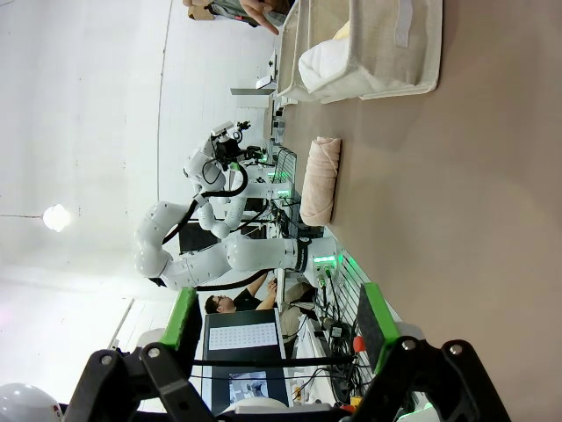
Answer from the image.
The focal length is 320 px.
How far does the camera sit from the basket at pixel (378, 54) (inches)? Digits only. 13.2
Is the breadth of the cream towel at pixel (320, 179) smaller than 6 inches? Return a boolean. True
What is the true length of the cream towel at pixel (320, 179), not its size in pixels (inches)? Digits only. 8.3
